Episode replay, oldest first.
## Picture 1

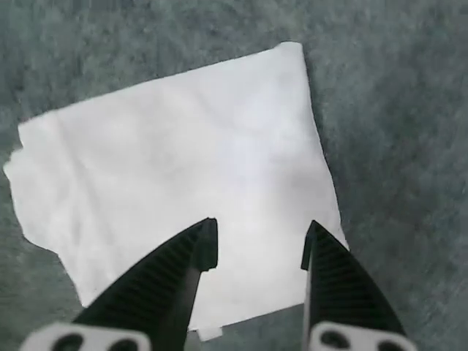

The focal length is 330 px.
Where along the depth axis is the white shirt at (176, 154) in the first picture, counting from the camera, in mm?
205 mm
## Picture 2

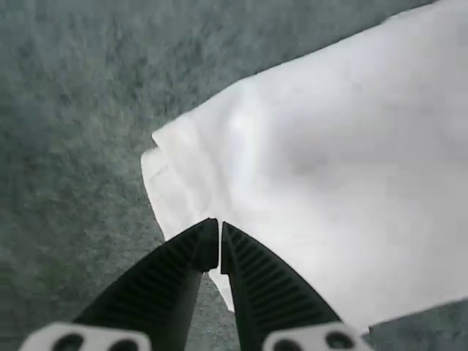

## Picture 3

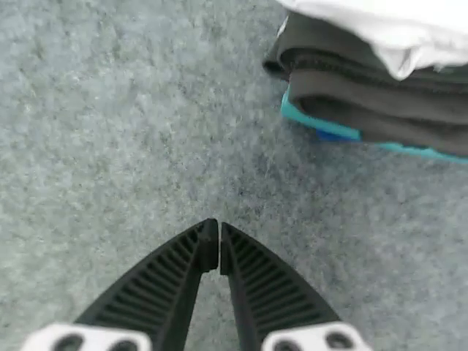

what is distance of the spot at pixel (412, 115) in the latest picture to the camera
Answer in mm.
125 mm
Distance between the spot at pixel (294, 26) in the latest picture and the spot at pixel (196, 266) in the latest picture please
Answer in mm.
96 mm
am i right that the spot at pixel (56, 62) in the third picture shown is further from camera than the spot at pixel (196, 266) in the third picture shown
yes
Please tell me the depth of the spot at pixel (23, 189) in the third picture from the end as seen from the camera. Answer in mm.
198 mm
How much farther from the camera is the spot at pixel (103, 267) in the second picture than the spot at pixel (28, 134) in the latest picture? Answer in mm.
28 mm
